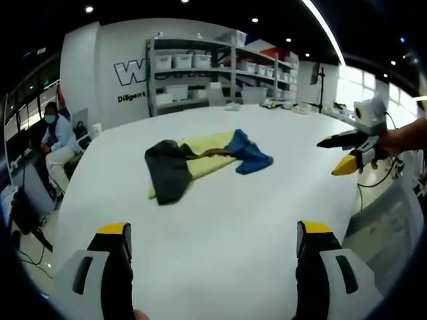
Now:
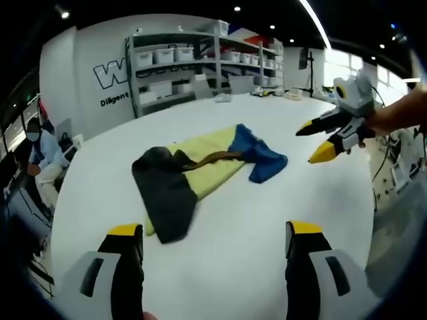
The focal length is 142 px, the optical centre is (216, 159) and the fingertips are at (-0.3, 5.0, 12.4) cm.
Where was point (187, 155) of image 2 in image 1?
[190, 148]
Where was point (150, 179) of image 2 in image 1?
[158, 162]
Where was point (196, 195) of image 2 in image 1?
[191, 175]
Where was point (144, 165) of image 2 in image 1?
[155, 153]
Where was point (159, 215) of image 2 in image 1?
[161, 185]
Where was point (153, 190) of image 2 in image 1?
[160, 169]
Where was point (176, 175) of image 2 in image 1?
[179, 160]
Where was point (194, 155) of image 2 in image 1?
[196, 149]
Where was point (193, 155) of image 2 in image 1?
[196, 149]
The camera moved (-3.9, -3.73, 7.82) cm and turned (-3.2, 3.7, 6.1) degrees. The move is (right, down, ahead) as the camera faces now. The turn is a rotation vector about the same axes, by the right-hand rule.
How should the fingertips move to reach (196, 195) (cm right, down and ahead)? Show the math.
In image 1: (191, 175)
Lens distortion: small
With the camera's turn undone = (191, 175) rotated by (3.2, -3.7, -6.1) degrees = (183, 170)
Disparity in y = 170 - 195 = -25 px
Pixels from centre = 170 - 159 = 11 px
Depth = (focal length * move down - pixels from centre * move ahead) / disparity = (142 * (-3.73) - 11 * 7.82) / (-25) = (-529.66 - 86.02) / (-25) = -615.68 / (-25) = 24.6 cm
Right of the camera ≈ -3.6 cm
Down from the camera ≈ 6.4 cm
Offset = (right, down, depth) - fingertips = (-3.6, 6.4, 24.6) - (-0.3, 5.0, 12.4) = (-3.3, 1.4, 12.2) cm
Between the fingers? no
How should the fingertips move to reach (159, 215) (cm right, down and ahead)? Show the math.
In image 1: (161, 185)
Lens distortion: too large to triangulate
Depth by eye ≈ 20.2 cm
Right of the camera ≈ -9.1 cm
Down from the camera ≈ 9.0 cm
Offset = (right, down, depth) - fingertips = (-9.1, 9.0, 20.2) - (-0.3, 5.0, 12.4) = (-8.8, 4.0, 7.8) cm
Between the fingers? no
